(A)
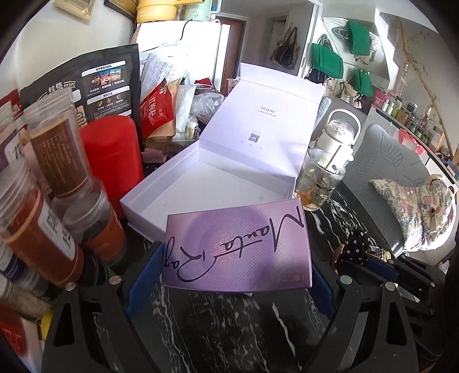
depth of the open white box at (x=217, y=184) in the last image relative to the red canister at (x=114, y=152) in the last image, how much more 169 mm.
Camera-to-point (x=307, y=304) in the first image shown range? 205 mm.
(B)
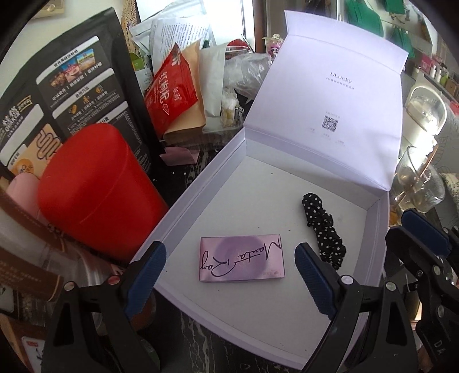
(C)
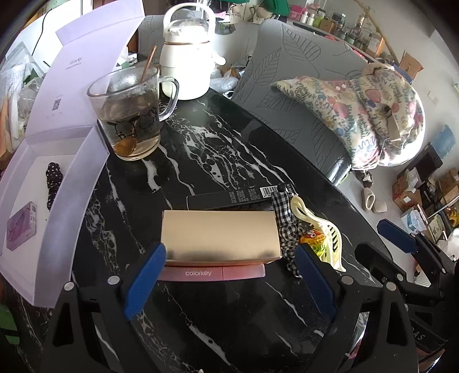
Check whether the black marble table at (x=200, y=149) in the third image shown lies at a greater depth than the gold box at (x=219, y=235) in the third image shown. Yes.
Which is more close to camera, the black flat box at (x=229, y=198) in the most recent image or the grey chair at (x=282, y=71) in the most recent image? The black flat box.
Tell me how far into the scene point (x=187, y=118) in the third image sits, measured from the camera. 272 mm.
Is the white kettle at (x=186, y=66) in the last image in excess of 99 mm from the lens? Yes.
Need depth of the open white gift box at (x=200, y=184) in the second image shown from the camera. 198 mm.
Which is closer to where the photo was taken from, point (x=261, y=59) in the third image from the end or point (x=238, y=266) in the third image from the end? Point (x=238, y=266) in the third image from the end.
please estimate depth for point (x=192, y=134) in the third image 253 mm.
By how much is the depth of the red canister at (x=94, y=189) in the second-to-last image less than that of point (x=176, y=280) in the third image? 47 mm.
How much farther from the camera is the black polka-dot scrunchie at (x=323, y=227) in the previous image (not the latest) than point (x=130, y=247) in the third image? 26 mm.
